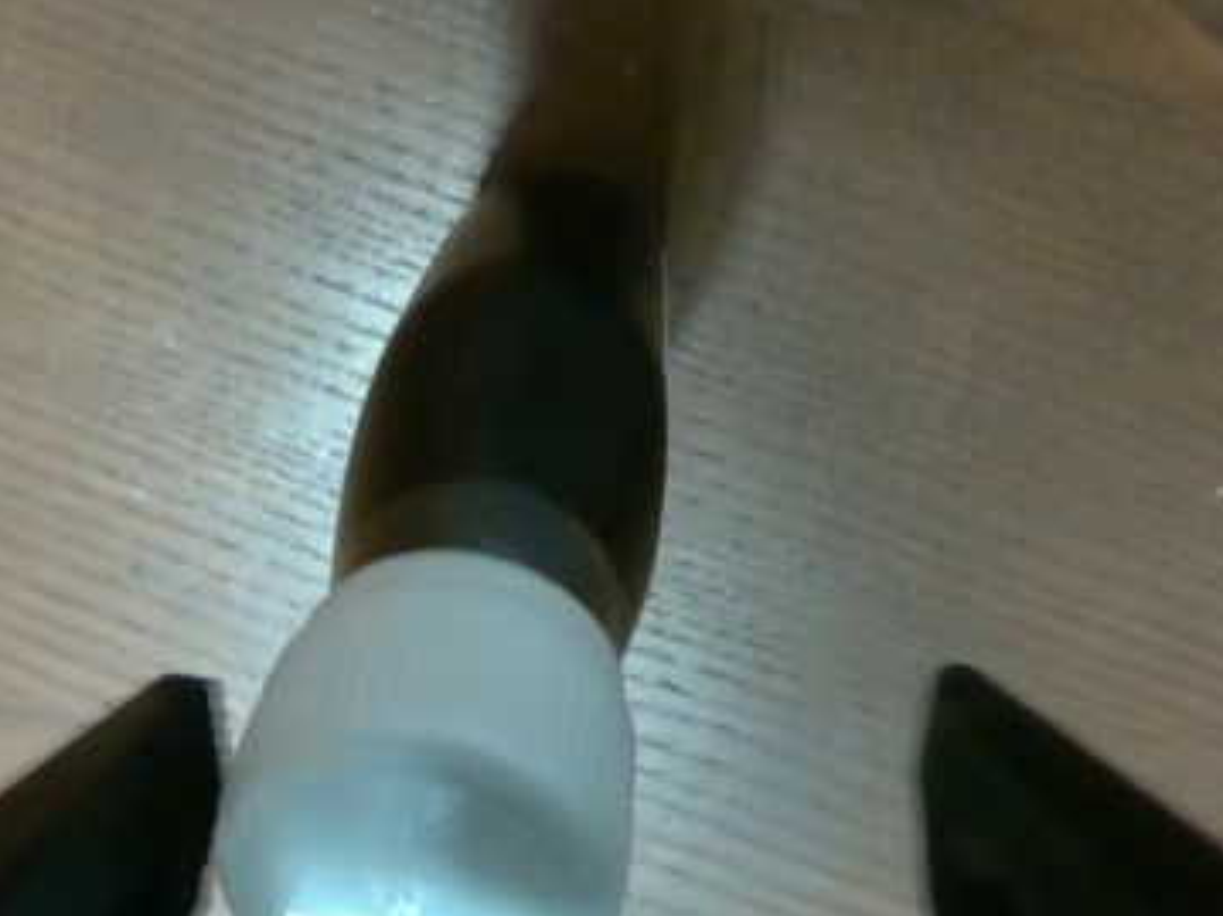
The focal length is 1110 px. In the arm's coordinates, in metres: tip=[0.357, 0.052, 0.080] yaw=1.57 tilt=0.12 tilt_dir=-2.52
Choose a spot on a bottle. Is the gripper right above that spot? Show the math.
Bottle: at (424, 825)
Spot straight below the gripper: (533, 728)
Error right in the picture ≈ -0.006 m
Error up in the picture ≈ 0.008 m (measured in the arm's xy plane; from this camera angle, the point appears below the landing spot)
Picture right, in the arm's axes = (cos(yaw), sin(yaw)) = (cos(1.57), sin(1.57)) = (0.001, 1.000)
Picture up, in the arm's axes = (-sin(yaw), cos(yaw)) = (-1.000, 0.001)
Move = error right * picture right + error up * picture up = -0.006 * (0.001, 1.000) + 0.008 * (-1.000, 0.001) = (-0.008, -0.006) m
Goal = tip + move = (0.357, 0.052) + (-0.008, -0.006) = (0.349, 0.046) m
Length of the move = sqrt((-0.008)^2 + (-0.006)^2) = 0.010 m
Lined up (within 0.02 m)? 0.010 < 0.02, so yes
